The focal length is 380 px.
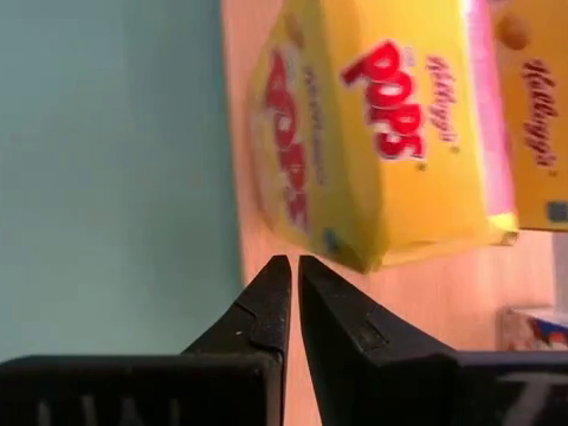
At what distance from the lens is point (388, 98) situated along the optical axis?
80 mm

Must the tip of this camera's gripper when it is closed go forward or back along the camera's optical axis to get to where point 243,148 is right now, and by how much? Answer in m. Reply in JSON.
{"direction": "forward", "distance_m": 0.090}

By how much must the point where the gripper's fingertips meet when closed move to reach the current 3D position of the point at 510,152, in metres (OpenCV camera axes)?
(0.069, -0.038, 0.020)

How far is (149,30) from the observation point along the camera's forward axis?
229 millimetres

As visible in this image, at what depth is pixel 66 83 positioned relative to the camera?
0.217 metres

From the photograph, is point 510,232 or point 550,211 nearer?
point 510,232

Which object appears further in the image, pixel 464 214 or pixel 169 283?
pixel 169 283

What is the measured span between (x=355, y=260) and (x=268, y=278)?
21mm

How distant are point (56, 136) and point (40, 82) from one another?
1.27 inches

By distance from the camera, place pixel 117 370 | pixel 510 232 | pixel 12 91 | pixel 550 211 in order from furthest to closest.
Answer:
pixel 12 91, pixel 550 211, pixel 510 232, pixel 117 370

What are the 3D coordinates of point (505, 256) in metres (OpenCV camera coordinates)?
(0.135, 0.026, 0.240)

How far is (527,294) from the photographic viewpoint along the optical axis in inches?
9.60

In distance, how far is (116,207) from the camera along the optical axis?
0.225 metres

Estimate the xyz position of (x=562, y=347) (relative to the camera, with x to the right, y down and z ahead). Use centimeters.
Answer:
(14.2, 6.9, 20.1)

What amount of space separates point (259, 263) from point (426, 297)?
101 millimetres

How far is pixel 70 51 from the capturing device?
0.217m

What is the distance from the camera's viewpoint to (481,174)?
0.086m

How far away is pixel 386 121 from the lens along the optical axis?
0.080 metres

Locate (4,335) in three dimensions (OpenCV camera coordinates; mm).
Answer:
(-159, 70, 210)

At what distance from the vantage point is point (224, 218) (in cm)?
24.1

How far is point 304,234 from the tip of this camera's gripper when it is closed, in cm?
1.8

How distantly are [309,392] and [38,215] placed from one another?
0.182m

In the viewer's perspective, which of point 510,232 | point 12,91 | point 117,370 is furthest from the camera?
point 12,91

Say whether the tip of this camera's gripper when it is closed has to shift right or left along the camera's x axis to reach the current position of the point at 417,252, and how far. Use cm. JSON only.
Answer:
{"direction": "right", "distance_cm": 2.3}

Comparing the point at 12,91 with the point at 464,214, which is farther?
the point at 12,91

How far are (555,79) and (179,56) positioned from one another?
0.196 m

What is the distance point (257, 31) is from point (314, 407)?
204 mm
